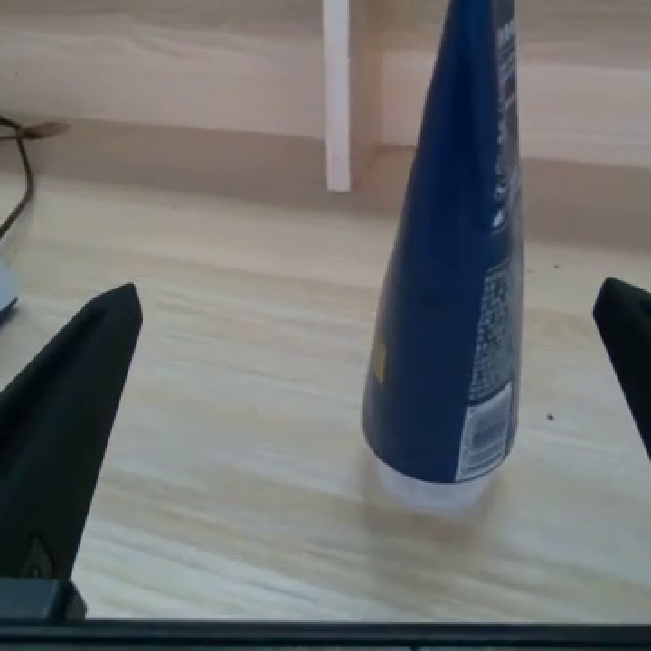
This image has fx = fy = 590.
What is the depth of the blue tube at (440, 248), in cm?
15.1
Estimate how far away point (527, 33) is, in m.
0.392
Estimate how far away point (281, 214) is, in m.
0.427
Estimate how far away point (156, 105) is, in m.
0.556
